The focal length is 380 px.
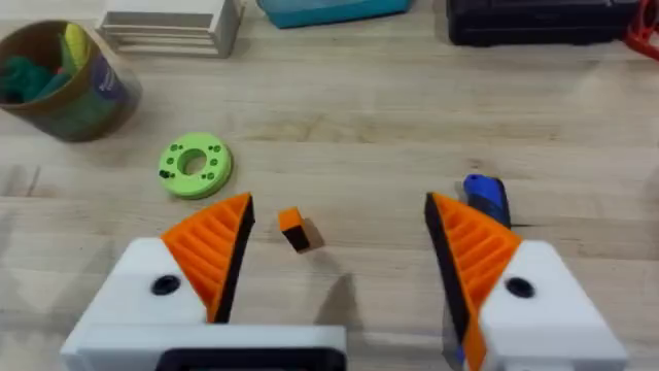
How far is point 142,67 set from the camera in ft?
1.872

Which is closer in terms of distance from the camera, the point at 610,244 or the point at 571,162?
the point at 610,244

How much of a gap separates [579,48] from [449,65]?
0.179 metres

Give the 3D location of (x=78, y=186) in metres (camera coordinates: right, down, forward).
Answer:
(-0.335, 0.008, 0.493)

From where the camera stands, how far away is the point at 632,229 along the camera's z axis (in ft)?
1.363

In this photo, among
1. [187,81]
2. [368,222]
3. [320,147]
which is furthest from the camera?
[187,81]

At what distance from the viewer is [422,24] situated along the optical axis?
56.1cm

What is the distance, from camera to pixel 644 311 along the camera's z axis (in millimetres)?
382

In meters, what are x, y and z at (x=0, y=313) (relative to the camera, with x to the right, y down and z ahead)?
(-0.382, 0.154, 0.432)

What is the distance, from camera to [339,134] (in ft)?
1.624

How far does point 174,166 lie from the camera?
47.1 centimetres

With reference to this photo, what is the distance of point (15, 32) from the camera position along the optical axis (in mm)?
483

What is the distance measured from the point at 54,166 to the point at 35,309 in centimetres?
18.8

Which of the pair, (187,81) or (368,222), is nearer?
(368,222)

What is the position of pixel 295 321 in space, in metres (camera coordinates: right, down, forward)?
(-0.042, 0.151, 0.404)

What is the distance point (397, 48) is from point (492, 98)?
0.494 ft

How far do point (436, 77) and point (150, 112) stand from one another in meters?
0.403

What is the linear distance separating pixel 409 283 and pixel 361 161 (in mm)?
159

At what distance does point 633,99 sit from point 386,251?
376mm

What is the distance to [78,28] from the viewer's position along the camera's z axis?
462 mm

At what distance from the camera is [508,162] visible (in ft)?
1.506

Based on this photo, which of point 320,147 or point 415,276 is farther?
point 320,147

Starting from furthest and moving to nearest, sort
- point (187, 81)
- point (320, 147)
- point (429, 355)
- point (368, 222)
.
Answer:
point (187, 81) > point (320, 147) > point (368, 222) > point (429, 355)
